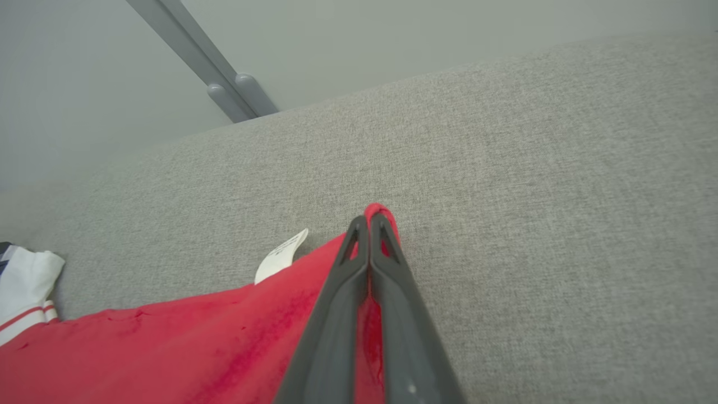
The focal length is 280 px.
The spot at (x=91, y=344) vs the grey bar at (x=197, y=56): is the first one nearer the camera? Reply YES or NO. YES
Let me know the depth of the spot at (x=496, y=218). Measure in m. It's 0.147 meters away.
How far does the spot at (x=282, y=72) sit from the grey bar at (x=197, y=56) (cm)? Roughly 15.5 centimeters in a straight line.
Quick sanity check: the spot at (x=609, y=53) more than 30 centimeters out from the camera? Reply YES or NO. NO
